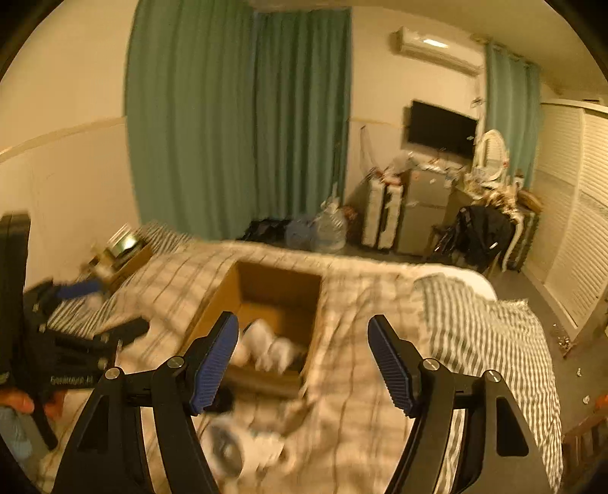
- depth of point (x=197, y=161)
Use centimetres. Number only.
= 130.5
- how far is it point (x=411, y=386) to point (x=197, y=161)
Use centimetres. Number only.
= 156.8
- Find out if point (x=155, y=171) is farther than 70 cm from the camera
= Yep.
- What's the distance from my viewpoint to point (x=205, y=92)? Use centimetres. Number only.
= 116.8
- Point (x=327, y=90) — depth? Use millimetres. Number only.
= 1829
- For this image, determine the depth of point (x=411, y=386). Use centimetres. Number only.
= 7.1
